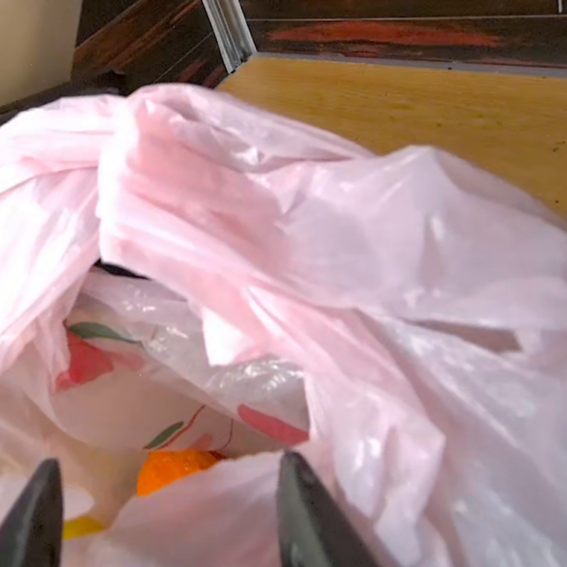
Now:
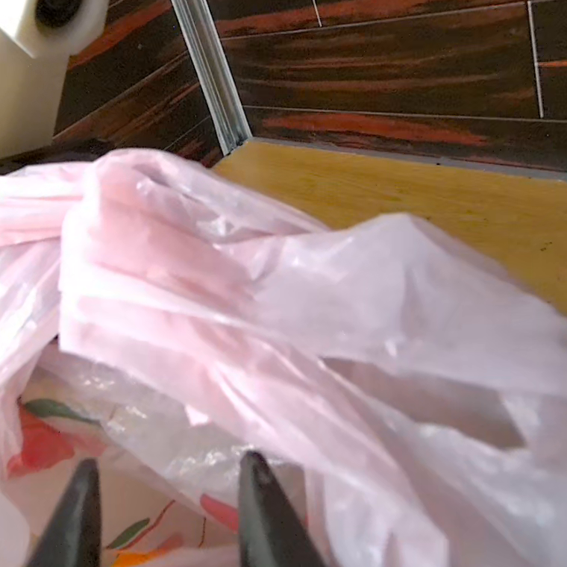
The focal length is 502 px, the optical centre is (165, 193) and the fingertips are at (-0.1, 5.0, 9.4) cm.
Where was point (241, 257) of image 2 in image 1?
[273, 187]
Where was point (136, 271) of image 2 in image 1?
[173, 206]
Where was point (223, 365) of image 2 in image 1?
[254, 288]
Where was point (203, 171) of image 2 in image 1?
[231, 101]
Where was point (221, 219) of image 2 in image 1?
[253, 150]
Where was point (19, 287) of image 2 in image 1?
[61, 213]
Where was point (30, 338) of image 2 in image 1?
[74, 261]
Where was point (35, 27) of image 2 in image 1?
out of view
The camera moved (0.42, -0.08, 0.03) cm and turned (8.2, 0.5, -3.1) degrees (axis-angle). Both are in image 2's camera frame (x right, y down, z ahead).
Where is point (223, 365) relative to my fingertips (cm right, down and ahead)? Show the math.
Same point in image 1: (254, 288)
Lens distortion: small
Without the rotation = (254, 288) rotated by (-8.2, -0.5, 3.1) degrees = (245, 370)
Shift in x = 245 − 223 = 22 px
Pixels from centre = 245 − 165 = 80 px
Depth = (focal length × move right − pixels from centre × move ahead) ÷ shift = (502 × 0.42 − 80 × 0.03) ÷ 22 = (210.84 − 2.4) ÷ 22 = 208.44 ÷ 22 = 9.5 cm
Right of the camera ≈ 1.1 cm
Down from the camera ≈ 3.1 cm
From the fingertips = (right, down, depth) − fingertips = (1.1, 3.1, 9.5) − (-0.1, 5.0, 9.4) = (1.2, -1.9, 0.1) cm
Between the fingers? maybe
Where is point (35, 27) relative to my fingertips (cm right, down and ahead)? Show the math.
Same point in image 1: out of view, so can't triangulate
Estimated depth ≈ 13.8 cm
Right of the camera ≈ -3.6 cm
Down from the camera ≈ -4.3 cm
From the fingertips = (right, down, depth) − fingertips = (-3.6, -4.3, 13.8) − (-0.1, 5.0, 9.4) = (-3.5, -9.3, 4.4) cm
Between the fingers? no
